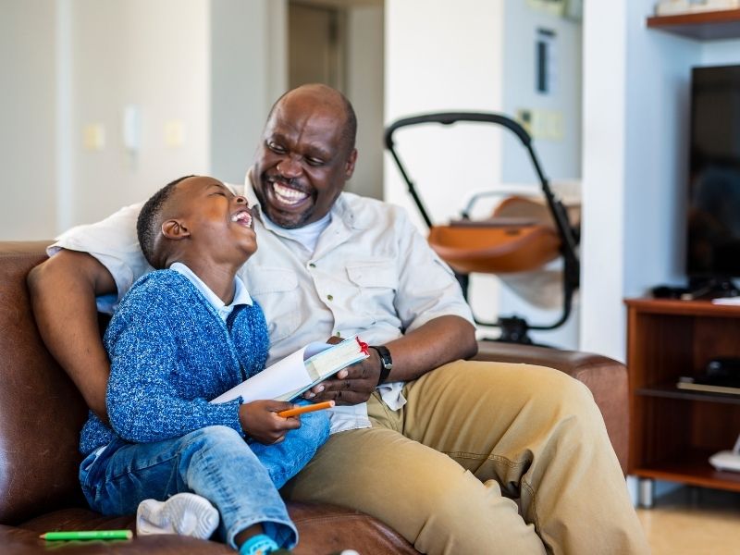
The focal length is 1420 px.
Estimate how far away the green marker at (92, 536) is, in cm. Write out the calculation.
Edges: (39, 537), (133, 534)
Real span across the line of sight ≈ 12.1 cm
Span in pixels = √((133 − 39)² + (537 − 534)²) = 94 px
Distance from the camera = focal length × real span / span in pixels = 1420 × 12.1 / 94 = 182.8 cm
